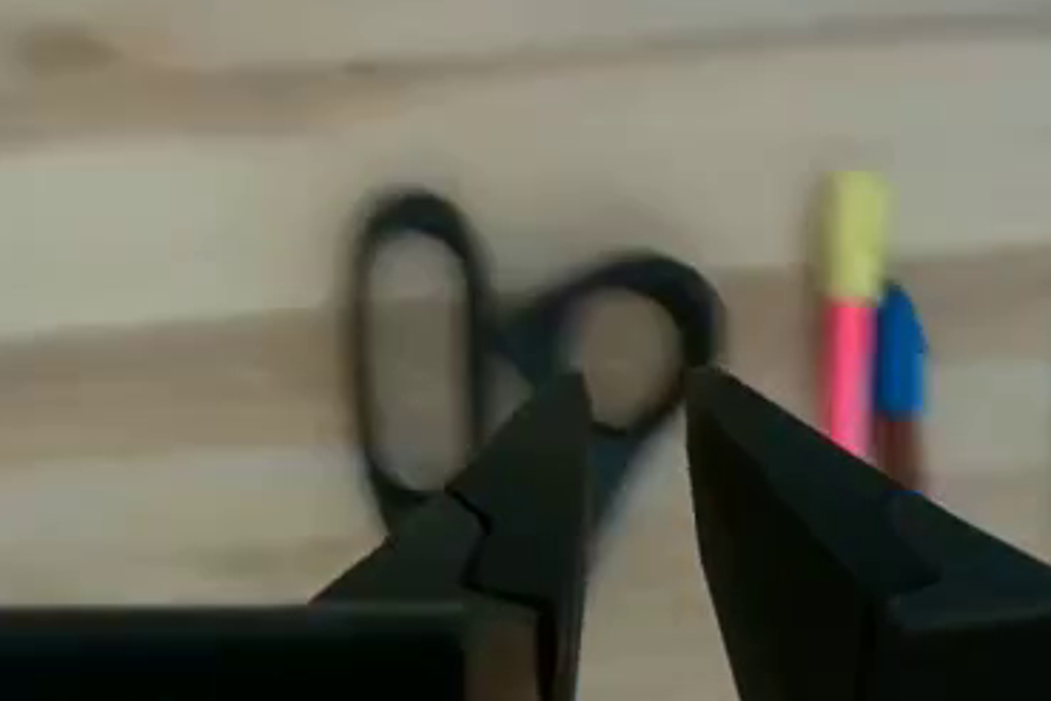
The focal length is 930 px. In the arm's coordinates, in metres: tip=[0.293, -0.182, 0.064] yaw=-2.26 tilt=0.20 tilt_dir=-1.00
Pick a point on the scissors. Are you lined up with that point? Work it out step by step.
Scissors: pixel (514, 349)
Spot straight below the gripper: (579, 292)
Gap right in the picture ≈ -0.012 m
Gap up in the picture ≈ -0.011 m
Picture right, in the arm's axes = (cos(yaw), sin(yaw)) = (cos(-2.26), sin(-2.26)) = (-0.636, -0.772)
Picture up, in the arm's axes = (-sin(yaw), cos(yaw)) = (0.772, -0.636)
Move = gap right × picture right + gap up × picture up = -0.012 × (-0.636, -0.772) + (-0.011) × (0.772, -0.636) = (-0.001, 0.016) m
Target = tip + move = (0.293, -0.182) + (-0.001, 0.016) = (0.292, -0.166) m
Length of the move = √((-0.001)² + 0.016²) = 0.016 m
Lined up (within 0.02 m)? 0.016 < 0.02, so yes
